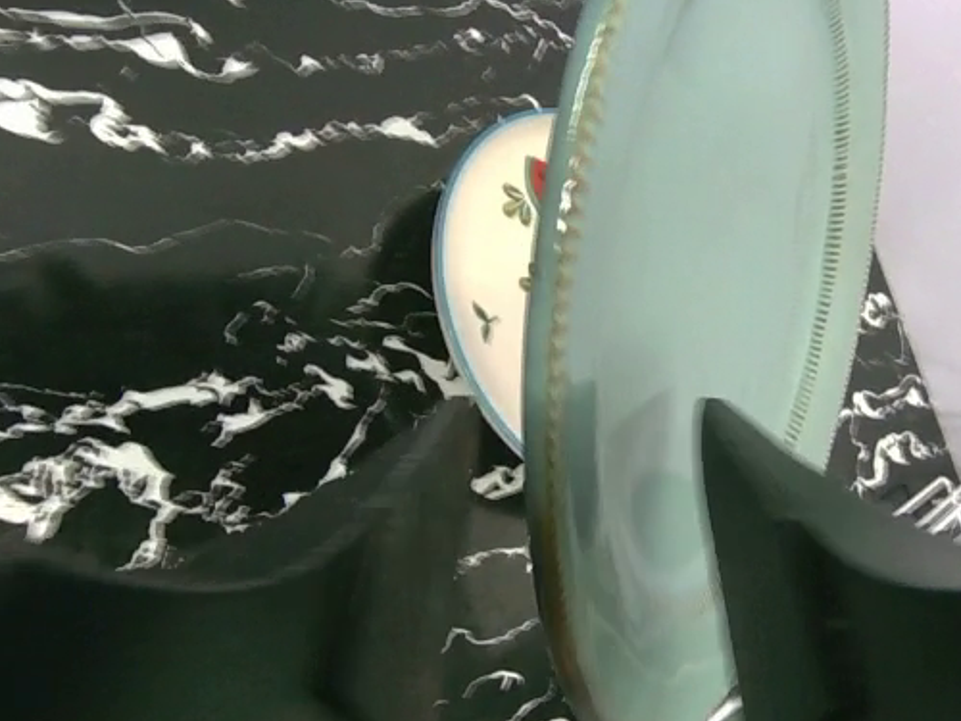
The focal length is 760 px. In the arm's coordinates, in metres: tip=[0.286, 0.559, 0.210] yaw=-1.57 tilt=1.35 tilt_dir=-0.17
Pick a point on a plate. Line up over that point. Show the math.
Plate: at (492, 191)
Going straight down, the gripper lands at: (582, 413)
Error right in the picture: about 0.059 m (measured parallel to the ground, though from here the point appears left of the landing spot)
Error up in the picture: about 0.157 m
Picture right, in the arm's axes = (cos(yaw), sin(yaw)) = (cos(-1.57), sin(-1.57)) = (0.001, -1.000)
Picture up, in the arm's axes = (-sin(yaw), cos(yaw)) = (1.000, 0.001)
Move = error right * picture right + error up * picture up = 0.059 * (0.001, -1.000) + 0.157 * (1.000, 0.001) = (0.157, -0.059) m
Goal = tip + move = (0.286, 0.559) + (0.157, -0.059) = (0.443, 0.500) m
Distance to move = sqrt(0.157^2 + (-0.059)^2) = 0.168 m
Lined up before the move (within 0.02 m)? 0.168 >= 0.02, so no
